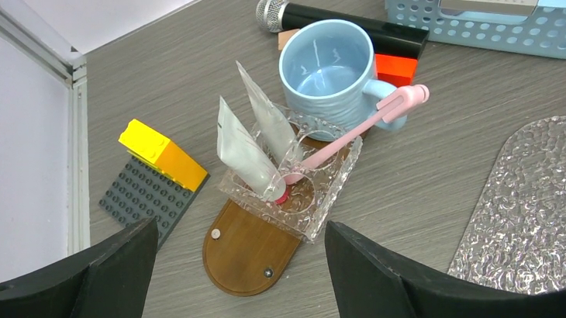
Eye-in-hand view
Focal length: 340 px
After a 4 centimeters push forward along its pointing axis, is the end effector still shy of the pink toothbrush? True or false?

True

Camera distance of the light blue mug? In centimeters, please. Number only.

40.1

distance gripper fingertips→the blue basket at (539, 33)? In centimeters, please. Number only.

39.0

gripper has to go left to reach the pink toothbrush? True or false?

False

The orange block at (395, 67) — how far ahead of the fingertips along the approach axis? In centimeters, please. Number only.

27.4

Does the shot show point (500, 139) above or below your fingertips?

Above

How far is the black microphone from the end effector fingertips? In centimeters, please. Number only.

36.1

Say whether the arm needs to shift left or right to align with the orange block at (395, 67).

right

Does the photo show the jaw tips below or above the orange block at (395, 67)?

Below

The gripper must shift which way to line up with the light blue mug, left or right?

right

